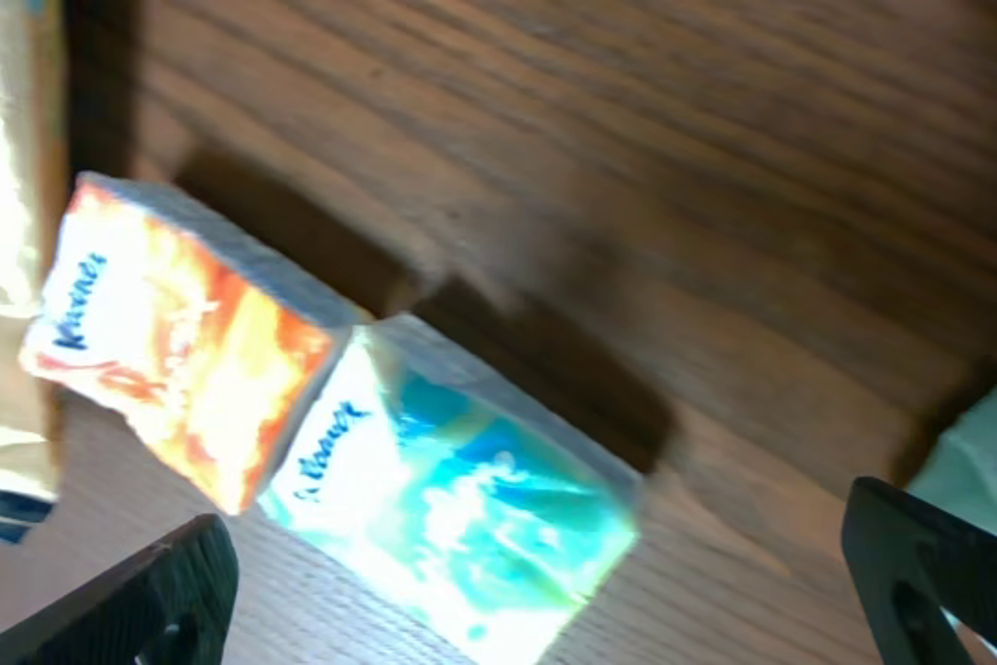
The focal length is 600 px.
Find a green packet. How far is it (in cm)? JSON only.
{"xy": [440, 483], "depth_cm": 12.4}
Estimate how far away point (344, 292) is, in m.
0.156
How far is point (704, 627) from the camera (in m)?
0.150
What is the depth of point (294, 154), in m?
0.154
